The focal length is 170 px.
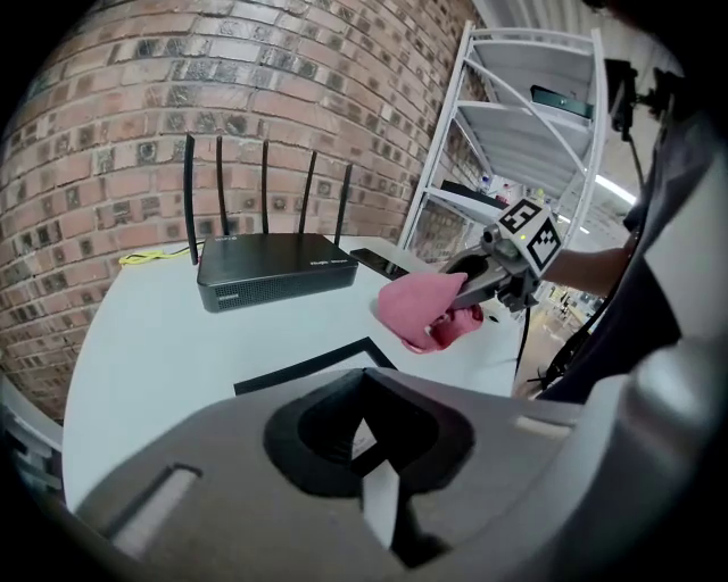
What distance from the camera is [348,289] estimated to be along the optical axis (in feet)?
1.036

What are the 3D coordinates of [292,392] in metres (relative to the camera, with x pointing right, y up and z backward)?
(-0.031, -0.048, -0.067)

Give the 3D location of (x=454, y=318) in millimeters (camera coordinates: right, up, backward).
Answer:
(138, -49, -239)

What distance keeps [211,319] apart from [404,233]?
0.757 metres

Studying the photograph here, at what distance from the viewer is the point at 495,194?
43.10 inches

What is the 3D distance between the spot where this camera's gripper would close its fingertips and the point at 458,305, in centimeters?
17.6

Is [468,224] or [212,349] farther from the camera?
[468,224]

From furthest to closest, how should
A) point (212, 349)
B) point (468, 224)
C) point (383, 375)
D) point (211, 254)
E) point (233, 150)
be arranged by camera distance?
point (468, 224)
point (233, 150)
point (211, 254)
point (212, 349)
point (383, 375)

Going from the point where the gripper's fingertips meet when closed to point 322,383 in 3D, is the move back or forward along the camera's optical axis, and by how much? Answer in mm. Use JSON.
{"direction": "back", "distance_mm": 28}

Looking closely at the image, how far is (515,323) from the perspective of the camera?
0.381 meters

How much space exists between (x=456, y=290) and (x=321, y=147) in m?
0.490

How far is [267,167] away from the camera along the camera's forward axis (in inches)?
13.39

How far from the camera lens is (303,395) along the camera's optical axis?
66 millimetres

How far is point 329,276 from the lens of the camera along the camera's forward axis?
0.904ft

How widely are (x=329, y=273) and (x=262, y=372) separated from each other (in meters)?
0.171

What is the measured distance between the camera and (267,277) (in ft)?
0.677

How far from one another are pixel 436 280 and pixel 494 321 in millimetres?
282

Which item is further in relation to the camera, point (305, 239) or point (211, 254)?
point (305, 239)

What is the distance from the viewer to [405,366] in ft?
0.653

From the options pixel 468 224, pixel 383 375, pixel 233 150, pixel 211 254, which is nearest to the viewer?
pixel 383 375

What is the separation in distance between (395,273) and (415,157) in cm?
56.4

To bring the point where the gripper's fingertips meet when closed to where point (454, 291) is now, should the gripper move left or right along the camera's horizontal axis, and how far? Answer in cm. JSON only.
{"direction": "right", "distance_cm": 11.1}

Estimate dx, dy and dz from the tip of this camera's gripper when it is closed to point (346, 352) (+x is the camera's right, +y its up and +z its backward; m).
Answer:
(-0.027, -0.021, -0.075)

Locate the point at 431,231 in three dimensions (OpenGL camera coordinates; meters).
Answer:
(0.432, 0.349, -1.014)

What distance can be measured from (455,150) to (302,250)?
1.020 metres

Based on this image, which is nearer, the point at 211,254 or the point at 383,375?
the point at 383,375

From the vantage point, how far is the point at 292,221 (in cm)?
46.4
